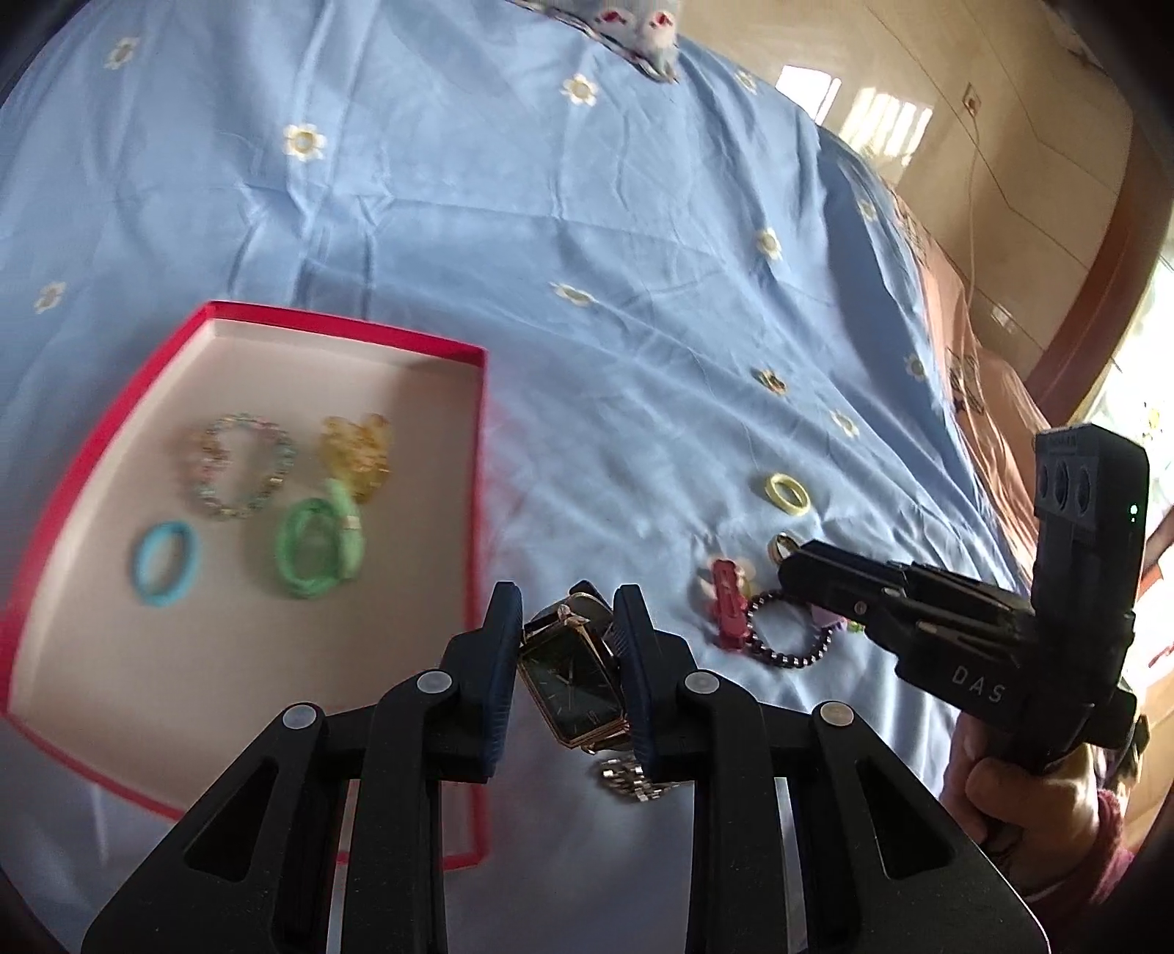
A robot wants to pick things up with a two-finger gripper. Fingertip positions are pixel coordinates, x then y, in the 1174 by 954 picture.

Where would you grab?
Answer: [[291, 447], [412, 470]]

